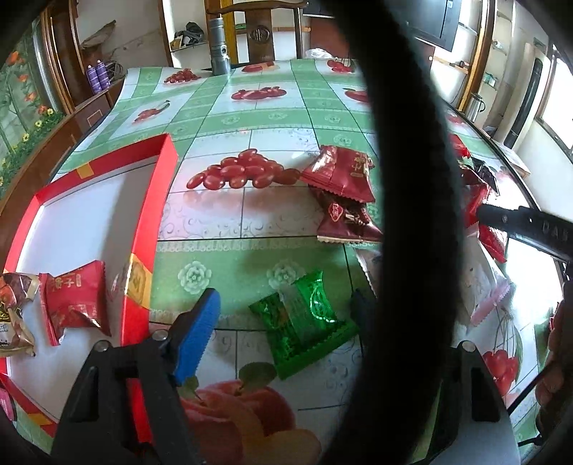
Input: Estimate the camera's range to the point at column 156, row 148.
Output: Roughly 17.1 cm
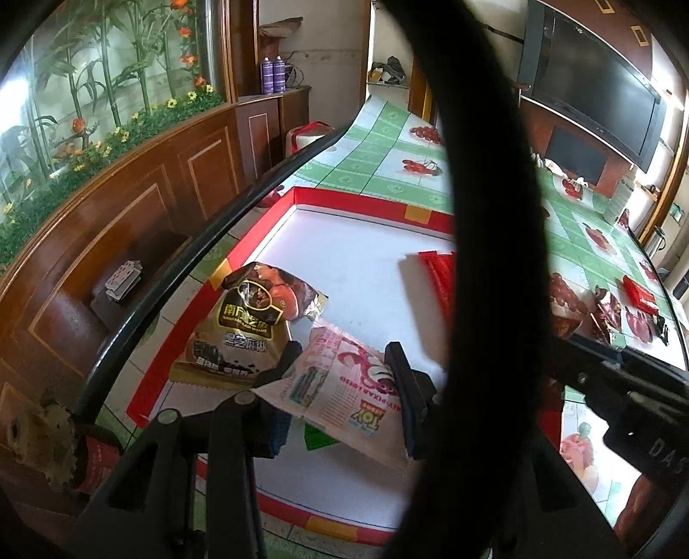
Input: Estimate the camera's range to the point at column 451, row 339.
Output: Roughly 17.8 cm
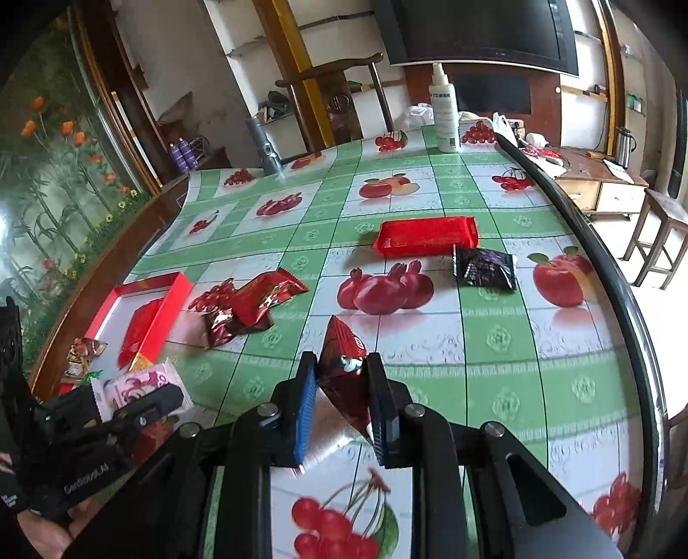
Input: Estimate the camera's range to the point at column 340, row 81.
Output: Roughly 82.5 cm
